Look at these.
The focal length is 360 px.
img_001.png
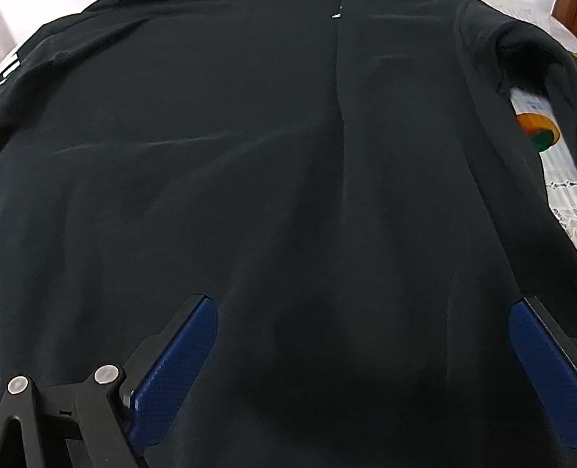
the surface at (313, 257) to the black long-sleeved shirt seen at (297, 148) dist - 8 cm
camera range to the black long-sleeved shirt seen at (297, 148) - 22 cm
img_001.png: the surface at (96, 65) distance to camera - 33 cm
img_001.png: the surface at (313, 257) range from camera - 18 cm
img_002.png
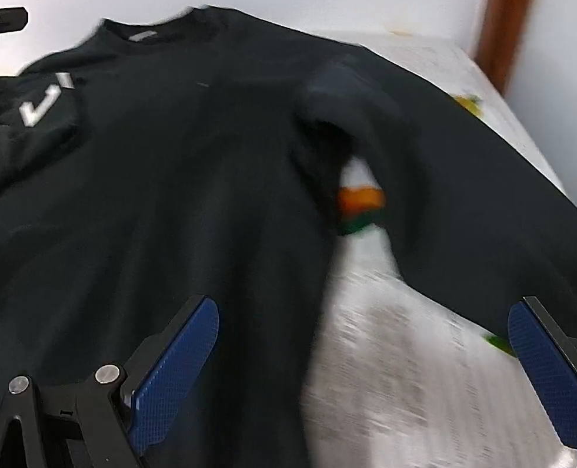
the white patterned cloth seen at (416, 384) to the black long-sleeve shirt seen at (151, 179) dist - 23 cm
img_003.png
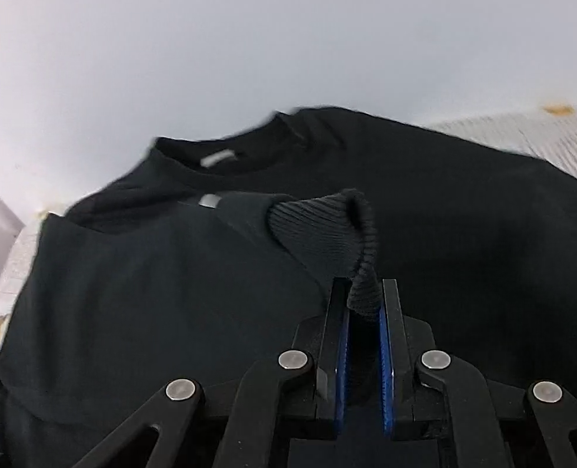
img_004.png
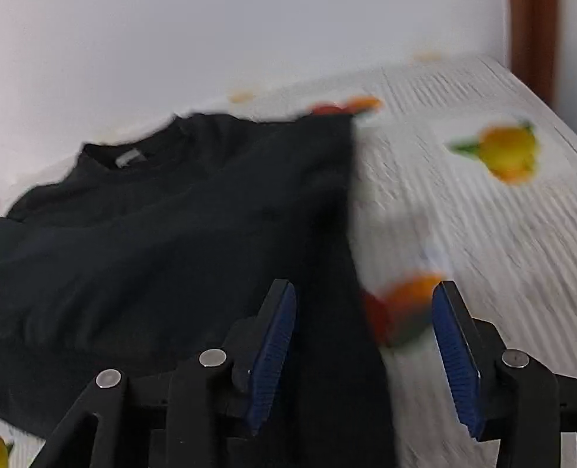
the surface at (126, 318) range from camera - 24 cm
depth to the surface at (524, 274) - 18 cm
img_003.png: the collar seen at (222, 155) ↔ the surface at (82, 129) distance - 24 cm
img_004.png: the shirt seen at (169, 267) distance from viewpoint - 25 cm
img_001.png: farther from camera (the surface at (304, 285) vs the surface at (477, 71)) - the surface at (477, 71)
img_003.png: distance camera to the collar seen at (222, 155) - 39 cm
